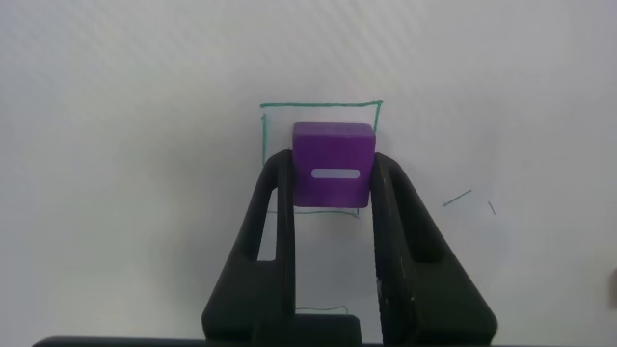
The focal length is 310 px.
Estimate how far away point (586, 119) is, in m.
0.128
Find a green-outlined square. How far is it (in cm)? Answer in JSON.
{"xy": [266, 105], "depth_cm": 11.9}
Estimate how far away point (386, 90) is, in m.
0.119
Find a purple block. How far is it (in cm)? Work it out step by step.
Location: (333, 145)
Endpoints: (334, 123), (334, 206)
Apparent span = 206 - 123 = 83 px
Real span: about 3.2 cm
Depth = focal length * real span / apparent span = 310 * 3.2 / 83 = 12.0 cm
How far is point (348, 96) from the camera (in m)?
0.119
